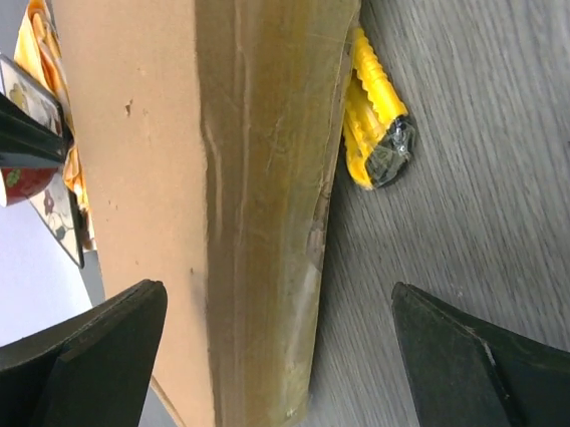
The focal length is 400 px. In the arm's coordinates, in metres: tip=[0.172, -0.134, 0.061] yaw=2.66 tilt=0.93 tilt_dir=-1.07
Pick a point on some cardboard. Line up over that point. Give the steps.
Cardboard: at (208, 100)
Spot straight below the gripper: (365, 250)
Gap right in the image ≈ -0.013 m
Gap up in the image ≈ 0.068 m
Image right, in the arm's axes = (cos(yaw), sin(yaw)) = (cos(2.66), sin(2.66)) = (-0.886, 0.463)
Image up, in the arm's axes = (-sin(yaw), cos(yaw)) = (-0.463, -0.886)
Move = gap right × image right + gap up × image up = -0.013 × (-0.886, 0.463) + 0.068 × (-0.463, -0.886) = (-0.020, -0.066) m
New position = tip + move = (0.172, -0.134) + (-0.020, -0.066) = (0.152, -0.200) m
Distance to move = √((-0.020)² + (-0.066)²) = 0.069 m
Lined up already (within 0.02 m)? 0.069 ≥ 0.02, so no
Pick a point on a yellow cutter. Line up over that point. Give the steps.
Yellow cutter: at (377, 122)
Spot straight below the gripper: (365, 250)
Gap right in the image ≈ 0.006 m
Gap up in the image ≈ 0.058 m
Image right, in the arm's axes = (cos(yaw), sin(yaw)) = (cos(2.66), sin(2.66)) = (-0.886, 0.463)
Image up, in the arm's axes = (-sin(yaw), cos(yaw)) = (-0.463, -0.886)
Move = gap right × image right + gap up × image up = 0.006 × (-0.886, 0.463) + 0.058 × (-0.463, -0.886) = (-0.032, -0.049) m
New position = tip + move = (0.172, -0.134) + (-0.032, -0.049) = (0.140, -0.183) m
Distance to move = √((-0.032)² + (-0.049)²) = 0.059 m
Lined up already (within 0.02 m)? 0.059 ≥ 0.02, so no
